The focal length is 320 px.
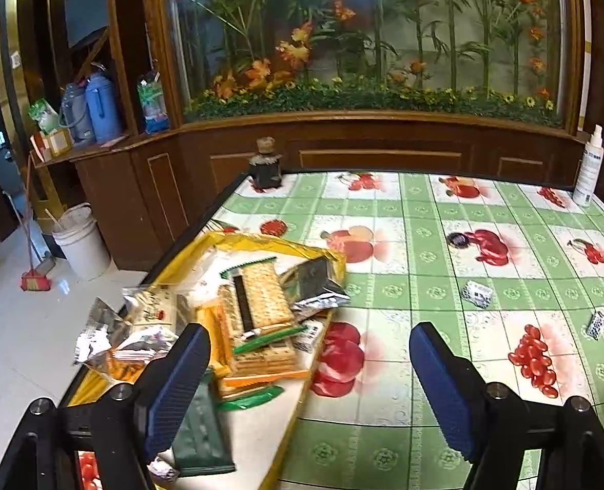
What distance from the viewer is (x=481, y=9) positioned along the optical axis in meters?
0.854

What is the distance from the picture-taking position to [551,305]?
292 mm

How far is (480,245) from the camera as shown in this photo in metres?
0.401

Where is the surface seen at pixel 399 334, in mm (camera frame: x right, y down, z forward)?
(98, 90, 300)

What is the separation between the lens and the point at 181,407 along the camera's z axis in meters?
0.083

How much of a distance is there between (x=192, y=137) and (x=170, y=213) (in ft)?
1.307

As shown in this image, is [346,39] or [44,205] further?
[44,205]

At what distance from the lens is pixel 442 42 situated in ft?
3.224

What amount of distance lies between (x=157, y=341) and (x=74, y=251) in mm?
1732

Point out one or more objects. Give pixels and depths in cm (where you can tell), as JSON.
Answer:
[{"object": "white spray bottle", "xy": [586, 167]}, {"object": "flower display", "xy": [366, 34], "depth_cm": 101.5}, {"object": "dark bottle", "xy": [266, 165], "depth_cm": 57.7}, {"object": "yellow tray", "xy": [272, 449]}, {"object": "dark green pack", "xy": [201, 440], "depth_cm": 20.4}, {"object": "green-and-white fruit-print cloth", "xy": [427, 419]}]

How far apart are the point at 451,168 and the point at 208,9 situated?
1.232m

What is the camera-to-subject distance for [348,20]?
3.216ft

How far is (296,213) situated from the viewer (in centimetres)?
51.4

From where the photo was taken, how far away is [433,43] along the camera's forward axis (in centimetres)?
99.5

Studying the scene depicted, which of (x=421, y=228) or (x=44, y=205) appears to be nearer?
(x=421, y=228)

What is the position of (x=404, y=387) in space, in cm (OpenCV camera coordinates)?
(9.0, 12.7, 25.0)

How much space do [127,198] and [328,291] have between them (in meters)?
1.405

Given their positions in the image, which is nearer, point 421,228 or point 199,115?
point 421,228
